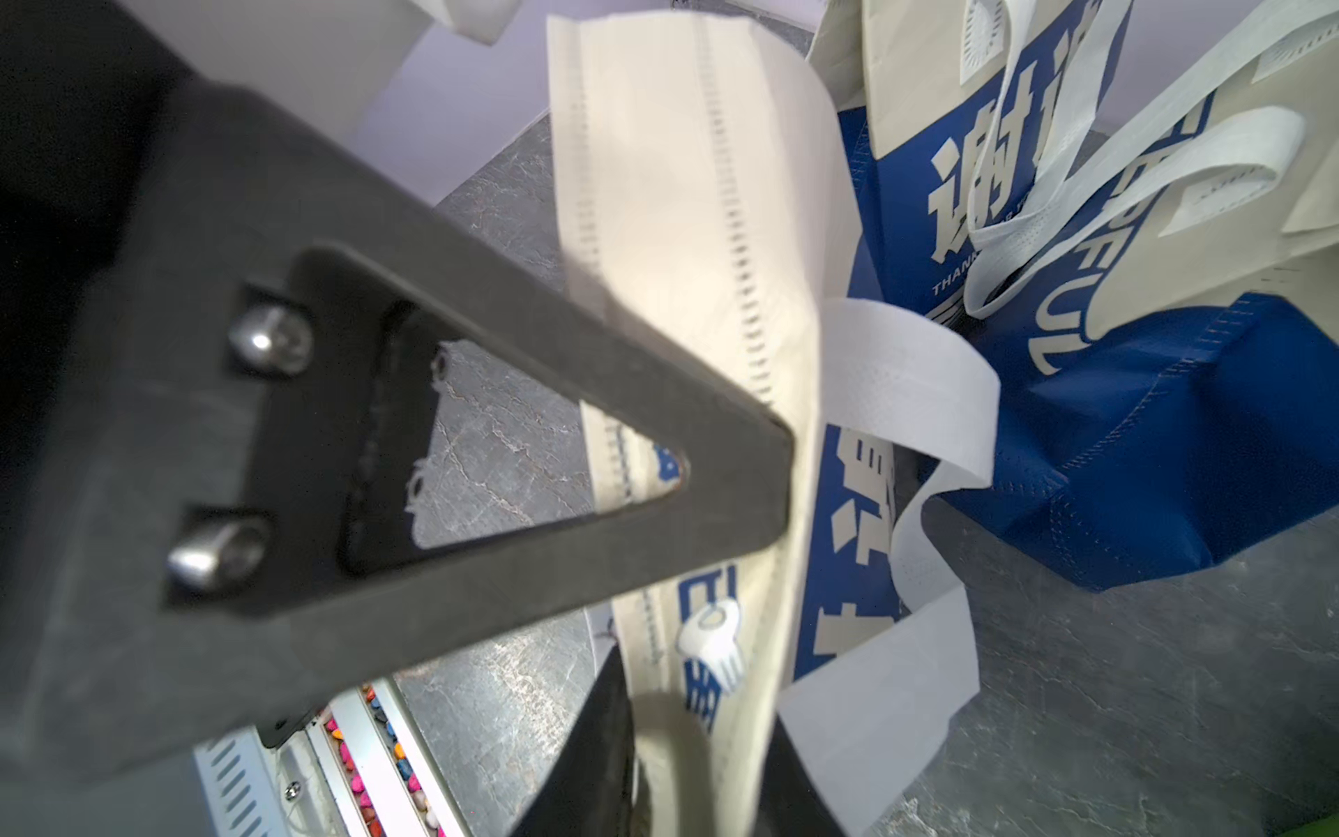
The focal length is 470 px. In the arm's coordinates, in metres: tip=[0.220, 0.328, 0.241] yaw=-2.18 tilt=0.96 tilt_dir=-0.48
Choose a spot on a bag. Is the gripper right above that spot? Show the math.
Bag: at (1160, 333)
Going straight down, the gripper lands at: (675, 674)
Gap right in the image ~ 0.171 m
Gap up in the image ~ 0.106 m
Image right, in the arm's axes = (cos(yaw), sin(yaw)) = (cos(-2.18), sin(-2.18)) = (-0.572, -0.820)
Image up, in the arm's axes = (-sin(yaw), cos(yaw)) = (0.820, -0.572)
Move = gap right * image right + gap up * image up = 0.171 * (-0.572, -0.820) + 0.106 * (0.820, -0.572) = (-0.011, -0.201) m
Goal = tip + move = (0.220, 0.328) + (-0.011, -0.201) = (0.209, 0.127) m
Length of the move = sqrt((-0.011)**2 + (-0.201)**2) = 0.201 m
Lined up (within 0.02 m)? 0.201 >= 0.02, so no
